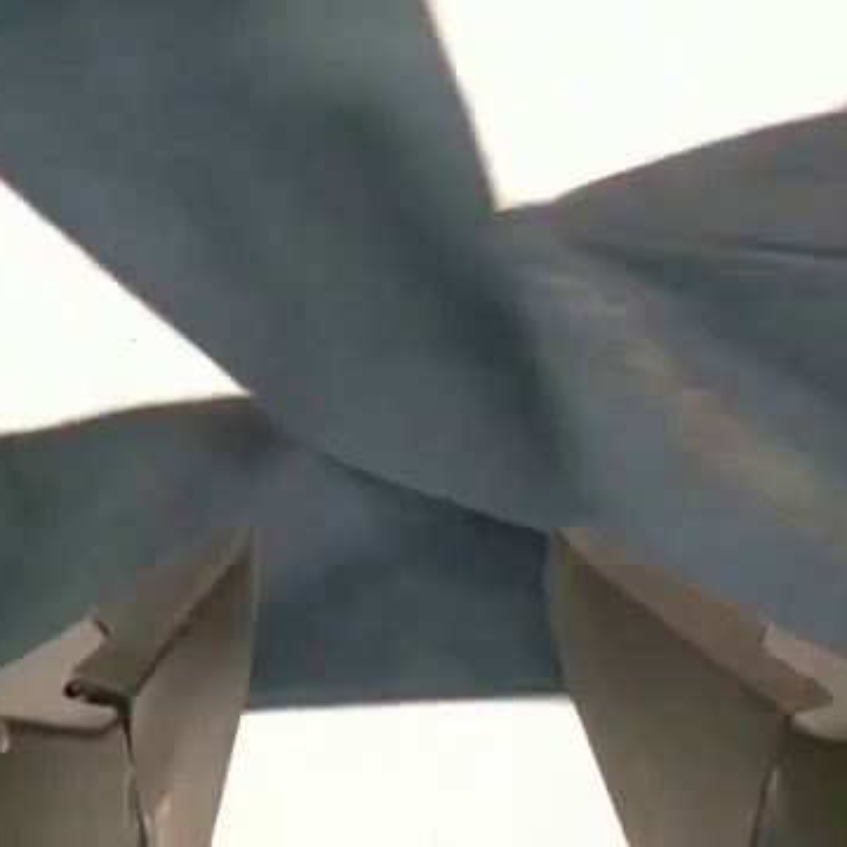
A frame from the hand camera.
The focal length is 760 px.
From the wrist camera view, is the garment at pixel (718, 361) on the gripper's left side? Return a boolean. False
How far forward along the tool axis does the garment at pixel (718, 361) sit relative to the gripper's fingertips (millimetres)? Roughly 154 millimetres.
